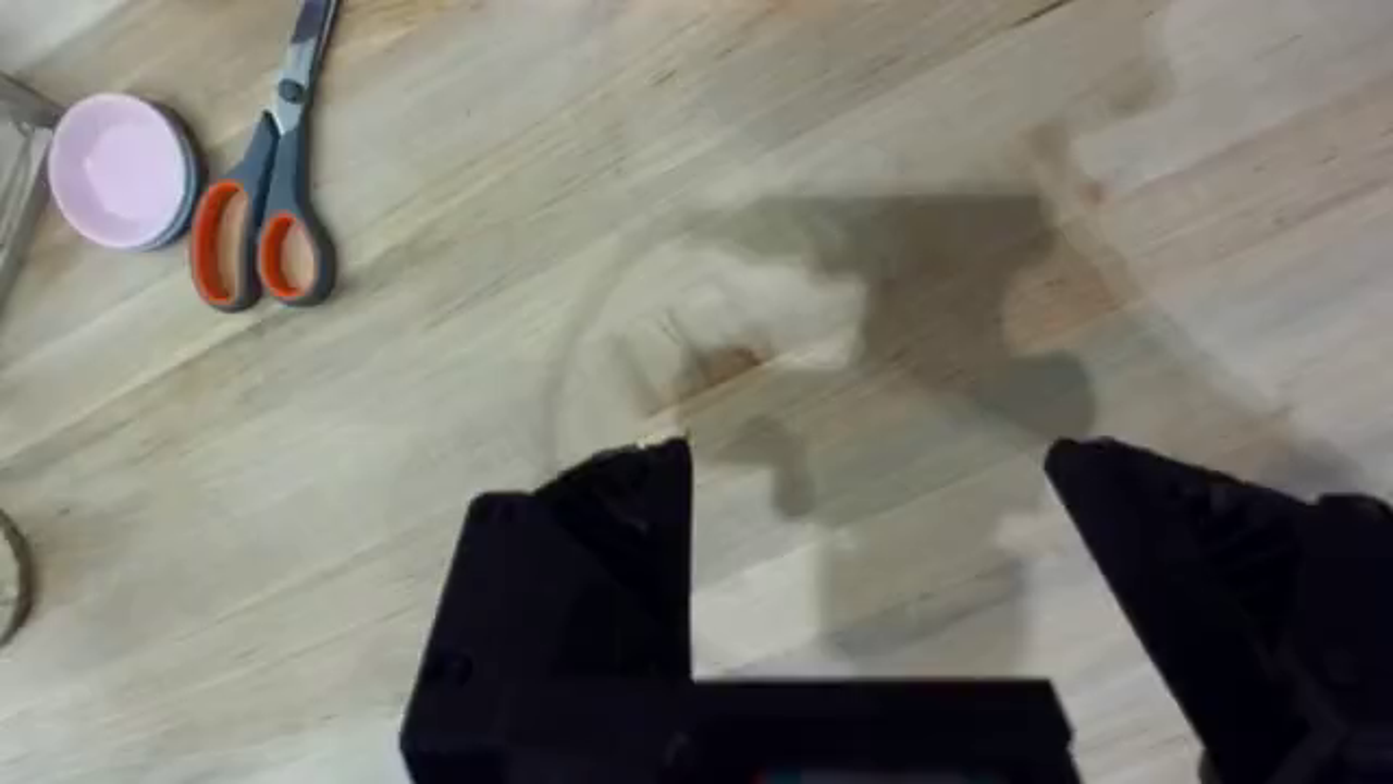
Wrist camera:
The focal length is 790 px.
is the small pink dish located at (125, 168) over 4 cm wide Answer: Yes
